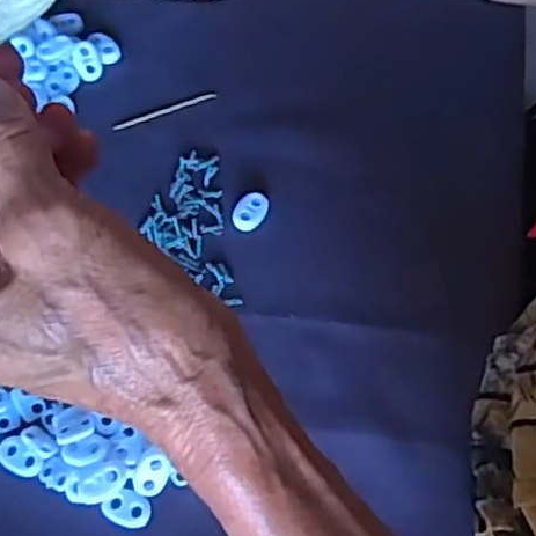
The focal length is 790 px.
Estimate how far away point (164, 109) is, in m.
0.452
